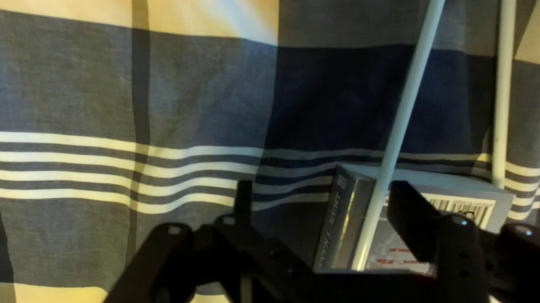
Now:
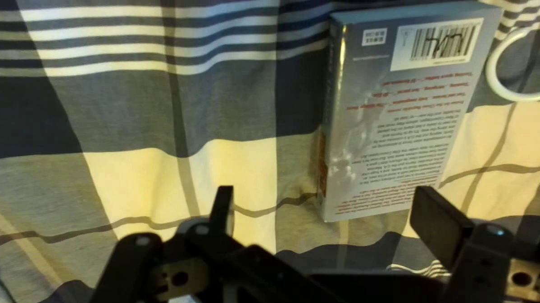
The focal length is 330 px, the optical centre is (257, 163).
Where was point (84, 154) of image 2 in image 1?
[15, 286]
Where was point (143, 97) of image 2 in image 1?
[97, 229]
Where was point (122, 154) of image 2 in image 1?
[60, 290]
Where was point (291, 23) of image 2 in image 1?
[272, 177]
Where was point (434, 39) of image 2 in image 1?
hidden
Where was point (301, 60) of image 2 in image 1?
[279, 211]
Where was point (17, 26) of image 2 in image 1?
out of view
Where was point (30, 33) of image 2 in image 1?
out of view
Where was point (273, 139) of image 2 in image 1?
hidden
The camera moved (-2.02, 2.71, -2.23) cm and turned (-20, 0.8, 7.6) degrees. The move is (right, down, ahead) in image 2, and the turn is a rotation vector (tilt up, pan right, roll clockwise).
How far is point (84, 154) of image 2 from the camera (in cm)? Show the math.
Match in image 1: (15, 286)
Lens distortion: small
Corrected for the turn = (15, 286) rotated by (20, -0.8, -7.6) degrees = (37, 195)
Shift in x = 37 - 84 = -47 px
Pixels from centre = 37 - 257 = -220 px
Depth = (focal length * move right - pixels from centre * move ahead) / shift = (330 * (-2.02) - (-220) * (-2.23)) / (-47) = (-666.6 - 490.6) / (-47) = -1157.2 / (-47) = 24.6 cm
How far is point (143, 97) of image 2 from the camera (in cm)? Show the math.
Match in image 1: (97, 229)
Lens distortion: small
Corrected for the turn = (97, 229) rotated by (20, -0.8, -7.6) degrees = (97, 134)
Shift in x = 97 - 143 = -46 px
Pixels from centre = 97 - 257 = -160 px
Depth = (focal length * move right - pixels from centre * move ahead) / shift = (330 * (-2.02) - (-160) * (-2.23)) / (-46) = (-666.6 - 356.8) / (-46) = -1023.4 / (-46) = 22.2 cm
